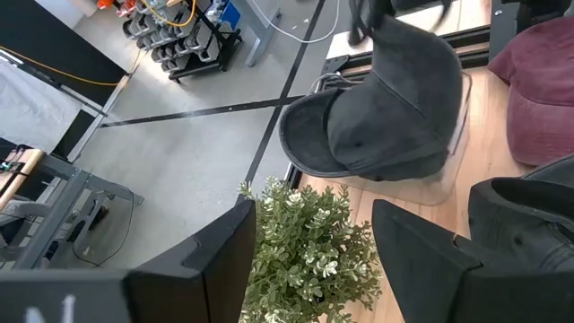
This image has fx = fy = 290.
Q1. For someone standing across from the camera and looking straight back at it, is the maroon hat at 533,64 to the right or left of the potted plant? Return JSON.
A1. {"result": "left"}

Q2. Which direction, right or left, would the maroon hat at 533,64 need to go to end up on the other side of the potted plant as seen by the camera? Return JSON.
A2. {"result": "left"}

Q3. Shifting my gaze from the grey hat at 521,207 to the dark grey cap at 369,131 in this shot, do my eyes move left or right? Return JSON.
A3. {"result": "left"}

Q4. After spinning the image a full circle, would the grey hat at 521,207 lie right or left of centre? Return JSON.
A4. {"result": "right"}

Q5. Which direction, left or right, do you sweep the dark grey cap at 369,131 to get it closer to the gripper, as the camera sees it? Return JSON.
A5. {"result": "left"}

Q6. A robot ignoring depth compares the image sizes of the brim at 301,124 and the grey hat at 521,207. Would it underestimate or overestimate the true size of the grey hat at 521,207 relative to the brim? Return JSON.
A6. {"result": "overestimate"}

